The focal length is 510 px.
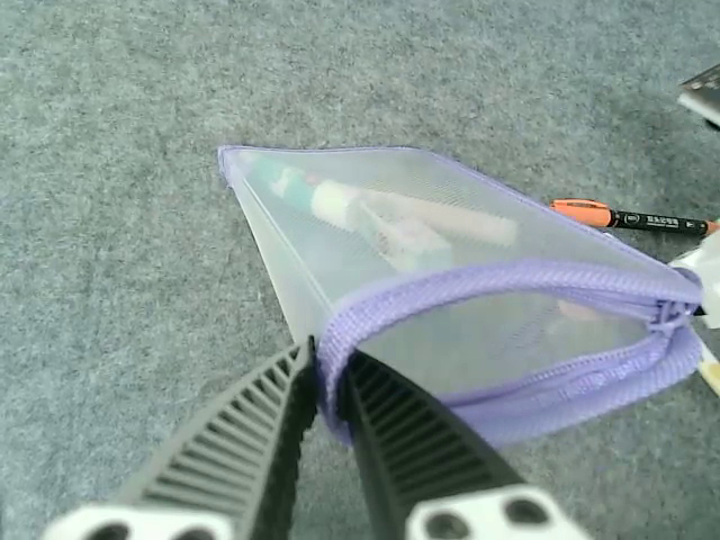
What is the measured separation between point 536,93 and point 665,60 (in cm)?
11.6

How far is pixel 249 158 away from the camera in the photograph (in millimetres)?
293

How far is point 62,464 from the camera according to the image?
0.249 metres

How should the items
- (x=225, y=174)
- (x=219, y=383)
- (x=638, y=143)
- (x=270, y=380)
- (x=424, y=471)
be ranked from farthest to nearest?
(x=638, y=143), (x=225, y=174), (x=219, y=383), (x=270, y=380), (x=424, y=471)

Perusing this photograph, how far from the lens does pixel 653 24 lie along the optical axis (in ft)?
1.258

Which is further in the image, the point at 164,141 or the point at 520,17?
the point at 520,17

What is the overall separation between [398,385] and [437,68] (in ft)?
0.917

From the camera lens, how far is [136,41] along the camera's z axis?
0.303 metres

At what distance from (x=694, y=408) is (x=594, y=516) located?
0.097 m

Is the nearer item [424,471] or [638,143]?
[424,471]

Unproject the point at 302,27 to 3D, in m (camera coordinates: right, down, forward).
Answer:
(-0.036, -0.155, 0.326)

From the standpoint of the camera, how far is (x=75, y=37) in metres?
0.296

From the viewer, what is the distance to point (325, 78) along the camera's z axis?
32.2cm

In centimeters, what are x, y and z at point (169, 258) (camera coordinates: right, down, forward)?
(-10.3, -0.6, 27.9)

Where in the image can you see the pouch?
[450, 281]

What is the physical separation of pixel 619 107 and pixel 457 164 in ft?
0.443

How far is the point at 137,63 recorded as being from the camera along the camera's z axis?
0.300 metres

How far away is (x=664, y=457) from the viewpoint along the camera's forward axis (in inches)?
12.19
